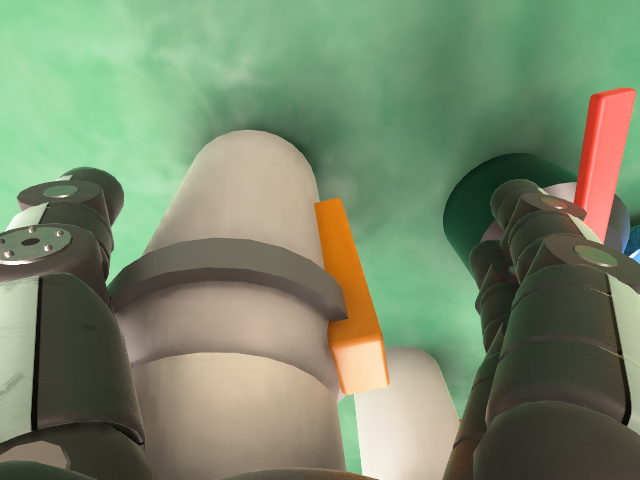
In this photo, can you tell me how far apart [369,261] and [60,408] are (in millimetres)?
243

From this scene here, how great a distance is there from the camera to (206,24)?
0.652 feet

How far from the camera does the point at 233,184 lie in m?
0.153

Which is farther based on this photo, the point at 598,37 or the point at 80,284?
the point at 598,37

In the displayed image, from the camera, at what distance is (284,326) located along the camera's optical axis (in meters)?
0.101

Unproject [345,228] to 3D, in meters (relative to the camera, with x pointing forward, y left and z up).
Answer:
(0.158, -0.012, 0.005)

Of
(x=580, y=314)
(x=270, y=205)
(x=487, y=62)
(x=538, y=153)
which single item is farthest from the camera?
(x=538, y=153)

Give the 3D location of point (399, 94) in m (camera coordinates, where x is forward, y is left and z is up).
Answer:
(0.218, -0.051, 0.093)

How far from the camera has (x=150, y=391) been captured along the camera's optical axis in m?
0.080

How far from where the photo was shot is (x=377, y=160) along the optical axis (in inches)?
9.41

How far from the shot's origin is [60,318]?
0.218 ft

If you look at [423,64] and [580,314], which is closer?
[580,314]

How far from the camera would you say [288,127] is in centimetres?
22.8

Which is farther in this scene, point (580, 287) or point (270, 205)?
point (270, 205)

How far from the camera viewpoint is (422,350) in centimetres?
33.1

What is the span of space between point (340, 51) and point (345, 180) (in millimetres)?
82

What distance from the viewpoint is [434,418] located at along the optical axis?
26.6cm

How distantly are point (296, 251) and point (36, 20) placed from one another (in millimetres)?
215

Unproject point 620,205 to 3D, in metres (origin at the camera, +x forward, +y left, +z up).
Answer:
(0.189, -0.167, 0.019)

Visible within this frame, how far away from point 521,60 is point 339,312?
20.3cm

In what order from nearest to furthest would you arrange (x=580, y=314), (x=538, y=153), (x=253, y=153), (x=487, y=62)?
(x=580, y=314) < (x=253, y=153) < (x=487, y=62) < (x=538, y=153)

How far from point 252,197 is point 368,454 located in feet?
0.762

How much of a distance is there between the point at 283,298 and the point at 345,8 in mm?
178
